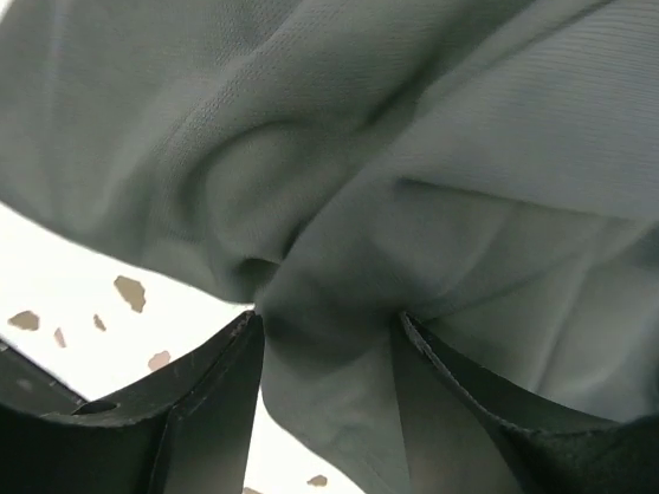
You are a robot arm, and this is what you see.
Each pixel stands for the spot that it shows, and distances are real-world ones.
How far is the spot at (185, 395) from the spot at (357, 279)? 7.2 centimeters
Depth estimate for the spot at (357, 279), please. 14.2 centimeters
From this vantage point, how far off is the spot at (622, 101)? 10.5 centimeters
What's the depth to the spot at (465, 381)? 8.8 centimeters
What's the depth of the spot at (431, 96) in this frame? 12.6 centimeters
